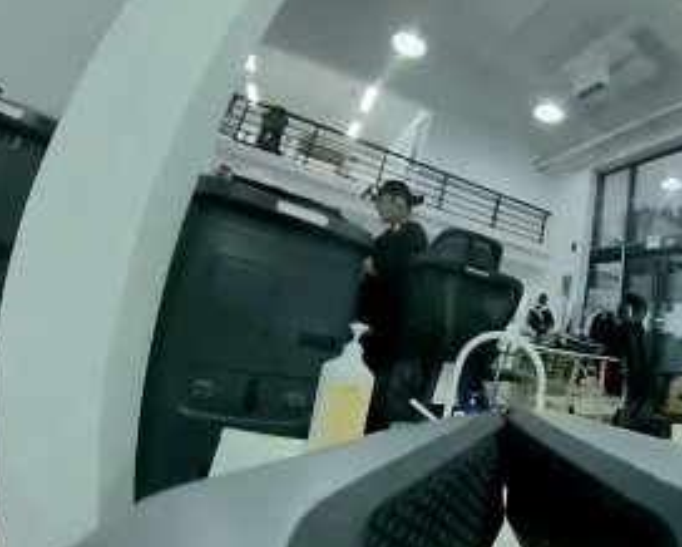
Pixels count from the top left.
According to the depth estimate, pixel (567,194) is 632 cm from the camera.
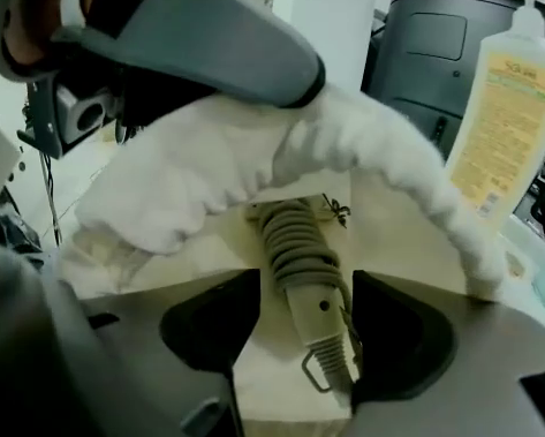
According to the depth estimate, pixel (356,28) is 25 cm from the camera.
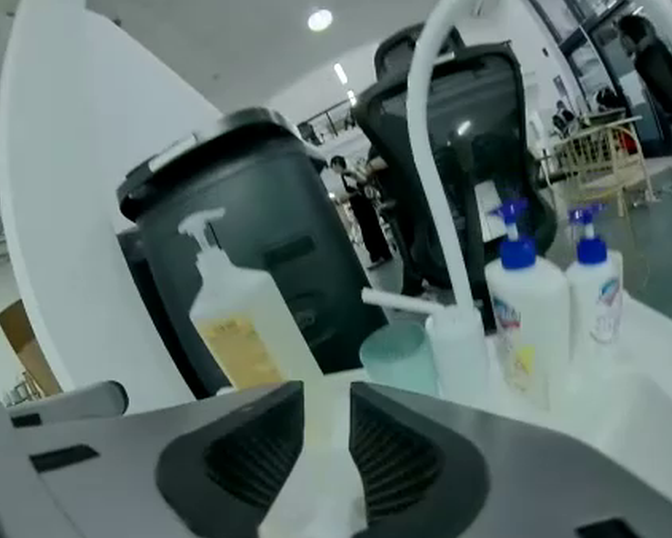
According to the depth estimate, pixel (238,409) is 7 cm from the camera.
